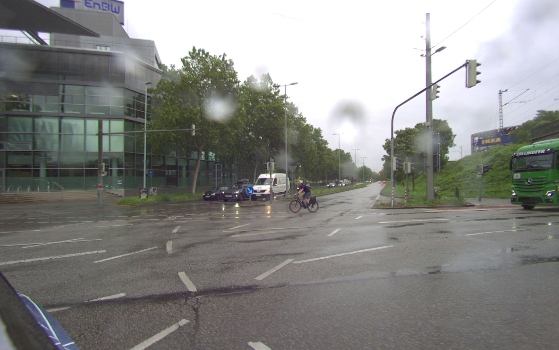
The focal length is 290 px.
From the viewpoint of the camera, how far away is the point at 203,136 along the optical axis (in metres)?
32.7

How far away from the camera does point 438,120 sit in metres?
65.6

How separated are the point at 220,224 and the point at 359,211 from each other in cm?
866

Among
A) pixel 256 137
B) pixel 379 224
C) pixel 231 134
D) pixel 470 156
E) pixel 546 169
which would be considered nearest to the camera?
pixel 379 224

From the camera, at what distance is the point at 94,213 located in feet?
59.2

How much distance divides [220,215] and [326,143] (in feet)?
201

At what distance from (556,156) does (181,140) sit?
29526 millimetres

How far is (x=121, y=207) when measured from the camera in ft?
75.6

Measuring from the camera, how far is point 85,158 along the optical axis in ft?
112

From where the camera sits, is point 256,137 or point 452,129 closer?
point 256,137

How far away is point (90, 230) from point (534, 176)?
21.4 metres

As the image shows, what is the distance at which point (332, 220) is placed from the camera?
12384 millimetres

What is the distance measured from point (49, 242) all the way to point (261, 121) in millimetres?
34182

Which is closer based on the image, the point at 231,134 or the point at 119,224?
the point at 119,224

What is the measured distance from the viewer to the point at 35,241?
8163 millimetres

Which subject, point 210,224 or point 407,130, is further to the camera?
point 407,130

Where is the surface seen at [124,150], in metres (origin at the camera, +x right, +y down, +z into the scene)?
(-18.23, -2.77, 35.07)

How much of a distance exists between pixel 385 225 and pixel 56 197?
3115 cm

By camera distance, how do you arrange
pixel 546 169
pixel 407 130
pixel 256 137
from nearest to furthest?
pixel 546 169, pixel 407 130, pixel 256 137

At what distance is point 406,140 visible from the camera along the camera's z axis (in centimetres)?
3874

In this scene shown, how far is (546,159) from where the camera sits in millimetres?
17101

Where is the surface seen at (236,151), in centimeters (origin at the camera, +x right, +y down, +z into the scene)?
(-592, -332, 4493)

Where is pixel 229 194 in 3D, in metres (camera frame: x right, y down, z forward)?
(-4.17, 1.84, 26.58)
